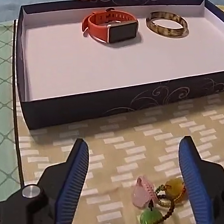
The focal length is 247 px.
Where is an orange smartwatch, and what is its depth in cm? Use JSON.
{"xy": [111, 25], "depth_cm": 28.7}
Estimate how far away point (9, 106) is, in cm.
20.5
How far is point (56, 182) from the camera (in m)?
0.082
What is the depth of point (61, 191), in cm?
7.8
